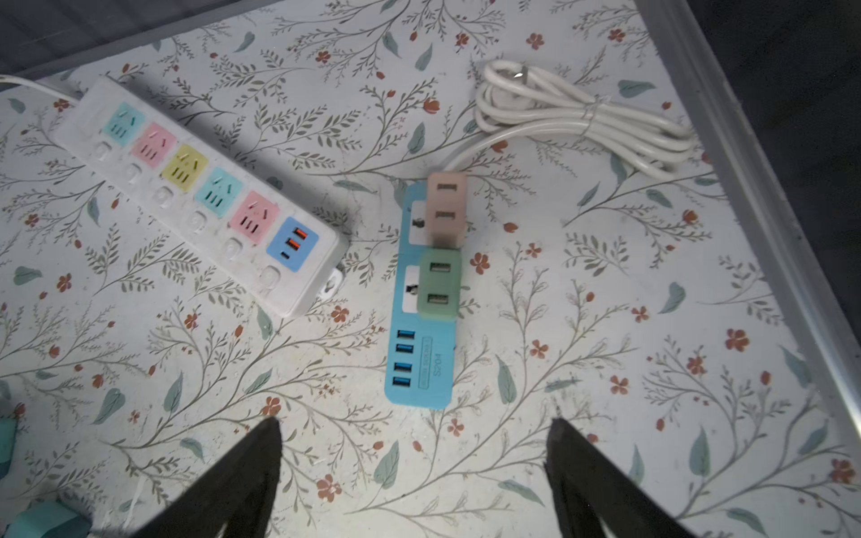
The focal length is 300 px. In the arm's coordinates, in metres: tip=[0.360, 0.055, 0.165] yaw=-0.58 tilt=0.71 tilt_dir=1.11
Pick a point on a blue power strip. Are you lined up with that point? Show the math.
Blue power strip: at (419, 368)
Where the gripper would land if lowered straight down: (429, 381)
Offset right in the image ≈ -0.007 m
Offset up in the image ≈ 0.007 m
Image right, in the arm's axes = (cos(yaw), sin(yaw)) = (cos(-0.58), sin(-0.58)) = (0.836, -0.548)
Image up, in the arm's axes = (-sin(yaw), cos(yaw)) = (0.548, 0.836)
Move = offset right · image right + offset up · image up = -0.007 · (0.836, -0.548) + 0.007 · (0.548, 0.836) = (-0.002, 0.010) m
Target = tip + move = (0.360, 0.055) + (-0.002, 0.010) = (0.358, 0.065) m
Length of the move = √((-0.002)² + 0.010²) = 0.010 m
Lined up (within 0.02 m)? 0.010 < 0.02, so yes
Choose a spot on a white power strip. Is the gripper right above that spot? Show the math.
White power strip: at (246, 227)
Where the gripper would land if lowered straight down: (429, 381)
Offset right in the image ≈ -0.151 m
Offset up in the image ≈ 0.114 m
Image right, in the arm's axes = (cos(yaw), sin(yaw)) = (cos(-0.58), sin(-0.58)) = (0.836, -0.548)
Image up, in the arm's axes = (-sin(yaw), cos(yaw)) = (0.548, 0.836)
Move = offset right · image right + offset up · image up = -0.151 · (0.836, -0.548) + 0.114 · (0.548, 0.836) = (-0.064, 0.178) m
Target = tip + move = (0.360, 0.055) + (-0.064, 0.178) = (0.296, 0.233) m
Length of the move = √((-0.064)² + 0.178²) = 0.189 m
Lined up (within 0.02 m)? 0.189 ≥ 0.02, so no
